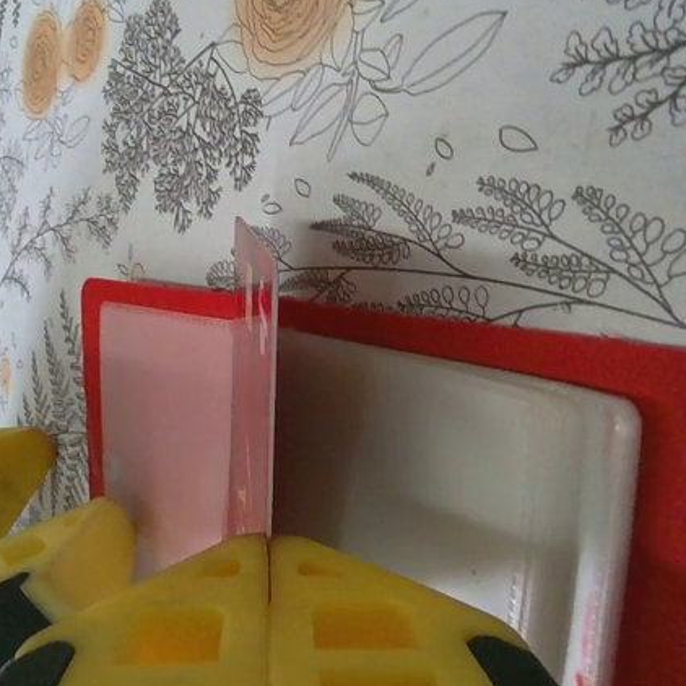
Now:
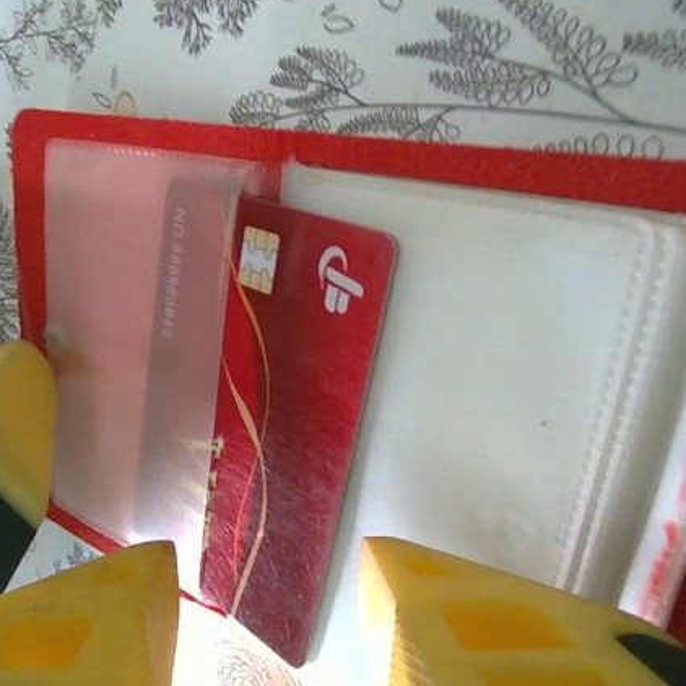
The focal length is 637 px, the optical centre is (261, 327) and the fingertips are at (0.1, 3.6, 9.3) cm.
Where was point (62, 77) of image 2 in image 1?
[97, 252]
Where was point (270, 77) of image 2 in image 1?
[231, 249]
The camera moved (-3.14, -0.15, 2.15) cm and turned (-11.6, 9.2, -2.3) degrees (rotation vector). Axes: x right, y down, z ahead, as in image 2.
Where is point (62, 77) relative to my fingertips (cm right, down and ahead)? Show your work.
Same point in image 1: (97, 252)
Lens distortion: small
Corrected for the turn = (97, 252) rotated by (11.6, -9.2, 2.3) degrees = (-23, 98)
Shift in x = -23 - 62 = -85 px
Pixels from centre = -23 - 261 = -284 px
Depth = (focal length × move right - pixels from centre × move ahead) / shift = (637 × (-3.14) - (-284) × 2.15) / (-85) = (-2000.18 - (-610.6)) / (-85) = -1389.58 / (-85) = 16.3 cm
Right of the camera = (x - centre x) × depth / focal length = (62 - 261) × 16.3 / 637 = -5.1 cm
Down from the camera = (y - centre y) × depth / focal length = (77 - 327) × 16.3 / 637 = -6.4 cm
From the fingertips = (right, down, depth) - fingertips = (-5.1, -6.4, 16.3) - (0.1, 3.6, 9.3) = (-5.2, -10.0, 7.0) cm
Would closing now pinch that exact spot? no
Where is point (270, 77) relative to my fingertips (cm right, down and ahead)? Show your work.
Same point in image 1: (231, 249)
Lens distortion: small
Corrected for the turn = (231, 249) rotated by (11.6, -9.2, 2.3) degrees = (129, 106)
Shift in x = 129 - 270 = -141 px
Pixels from centre = 129 - 261 = -132 px
Depth = (focal length × move right - pixels from centre × move ahead) / shift = (637 × (-3.14) - (-132) × 2.15) / (-141) = (-2000.18 - (-283.8)) / (-141) = -1716.38 / (-141) = 12.2 cm
Right of the camera = (x - centre x) × depth / focal length = (270 - 261) × 12.2 / 637 = 0.2 cm
Down from the camera = (y - centre y) × depth / focal length = (77 - 327) × 12.2 / 637 = -4.8 cm
From the fingertips = (right, down, depth) - fingertips = (0.2, -4.8, 12.2) - (0.1, 3.6, 9.3) = (0.1, -8.4, 2.9) cm
Would closing now pinch that exact spot? no
